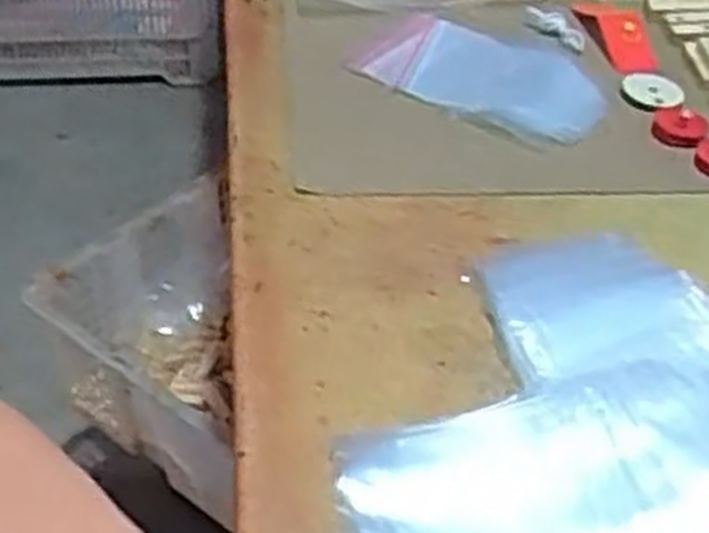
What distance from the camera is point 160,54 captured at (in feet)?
6.262

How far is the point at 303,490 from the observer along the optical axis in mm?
372

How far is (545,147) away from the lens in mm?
550

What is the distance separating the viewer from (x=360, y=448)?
0.389 m

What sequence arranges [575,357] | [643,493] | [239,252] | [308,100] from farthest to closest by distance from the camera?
[308,100]
[239,252]
[575,357]
[643,493]

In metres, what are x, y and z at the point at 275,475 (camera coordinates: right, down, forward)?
(-0.029, 0.076, 0.378)

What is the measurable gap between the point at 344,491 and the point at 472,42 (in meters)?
0.354

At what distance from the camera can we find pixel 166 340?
1.129 metres

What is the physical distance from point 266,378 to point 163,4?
1603mm

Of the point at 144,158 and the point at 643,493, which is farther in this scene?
the point at 144,158

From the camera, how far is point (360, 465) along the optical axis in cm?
38.2

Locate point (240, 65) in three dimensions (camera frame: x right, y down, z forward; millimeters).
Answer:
(-63, -111, 575)

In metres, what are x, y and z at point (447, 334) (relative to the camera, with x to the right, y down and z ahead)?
(0.039, 0.029, 0.440)

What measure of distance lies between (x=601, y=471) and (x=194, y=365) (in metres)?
0.749

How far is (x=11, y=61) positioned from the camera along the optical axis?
6.251 feet

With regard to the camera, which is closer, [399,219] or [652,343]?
[652,343]

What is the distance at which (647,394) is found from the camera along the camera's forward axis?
0.402 metres

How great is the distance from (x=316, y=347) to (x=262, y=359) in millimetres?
24

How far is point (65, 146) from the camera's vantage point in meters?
1.871

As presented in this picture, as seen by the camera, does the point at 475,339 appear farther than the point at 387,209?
No

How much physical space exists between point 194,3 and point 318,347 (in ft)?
5.145

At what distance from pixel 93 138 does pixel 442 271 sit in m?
1.514

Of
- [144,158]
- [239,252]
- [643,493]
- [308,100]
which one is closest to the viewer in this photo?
[643,493]
